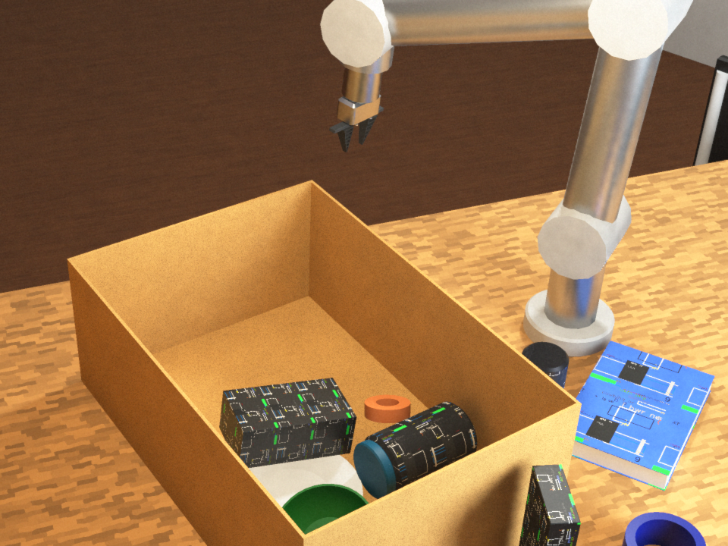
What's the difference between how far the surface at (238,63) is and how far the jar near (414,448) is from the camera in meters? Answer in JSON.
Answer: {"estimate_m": 2.83}
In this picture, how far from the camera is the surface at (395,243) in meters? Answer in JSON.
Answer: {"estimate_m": 2.16}
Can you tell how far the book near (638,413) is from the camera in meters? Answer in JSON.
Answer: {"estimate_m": 1.78}
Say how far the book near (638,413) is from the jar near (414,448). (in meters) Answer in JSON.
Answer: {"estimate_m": 0.37}
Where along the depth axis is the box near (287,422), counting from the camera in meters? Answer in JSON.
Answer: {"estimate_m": 1.64}
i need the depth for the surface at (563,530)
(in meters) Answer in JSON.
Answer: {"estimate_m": 1.41}
